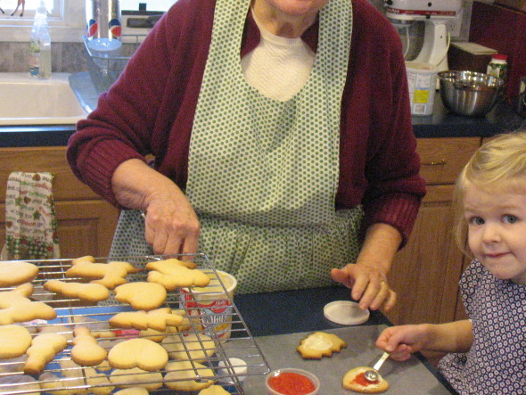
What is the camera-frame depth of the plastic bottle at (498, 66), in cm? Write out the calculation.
Edge pixels: (498, 53), (498, 79)
Actual span across the view ≈ 9.5 cm
Span in the image = 79 − 53 = 26 px
Focal length ≈ 860 px
Depth = focal length × actual span / span in the image = 860 × 9.5 / 26 = 314.2 cm
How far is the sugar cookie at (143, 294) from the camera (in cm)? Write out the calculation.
Edge pixels: (114, 295), (167, 295)
Actual span across the view ≈ 7.0 cm
Span in the image = 167 − 114 = 53 px
Depth = focal length × actual span / span in the image = 860 × 7.0 / 53 = 113.6 cm
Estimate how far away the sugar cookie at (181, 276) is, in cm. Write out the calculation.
Edge pixels: (148, 281), (208, 275)
Actual span across the view ≈ 8.4 cm
Span in the image = √((208 − 148)² + (281 − 275)²) = 60 px
Depth = focal length × actual span / span in the image = 860 × 8.4 / 60 = 120.4 cm
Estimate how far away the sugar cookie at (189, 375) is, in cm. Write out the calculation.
Edge pixels: (164, 373), (214, 379)
Actual span across the view ≈ 6.4 cm
Span in the image = √((214 − 164)² + (379 − 373)²) = 50 px
Depth = focal length × actual span / span in the image = 860 × 6.4 / 50 = 110.1 cm
